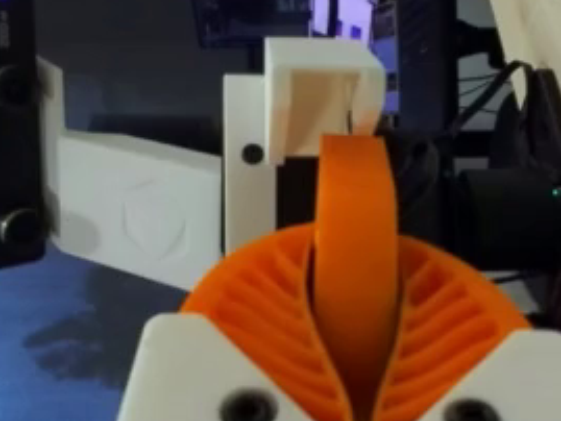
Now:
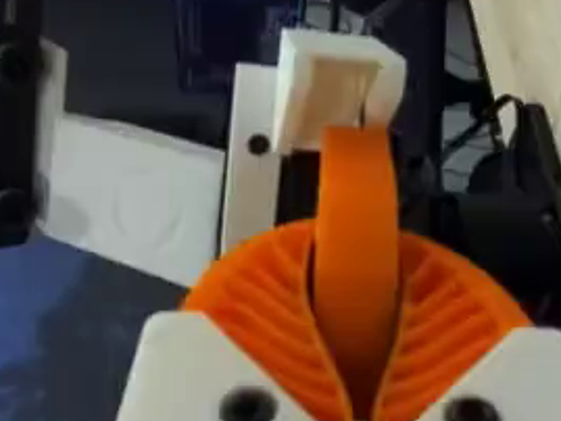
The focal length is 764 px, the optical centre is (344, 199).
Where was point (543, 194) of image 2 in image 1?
[556, 165]
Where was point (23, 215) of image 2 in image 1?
[37, 234]
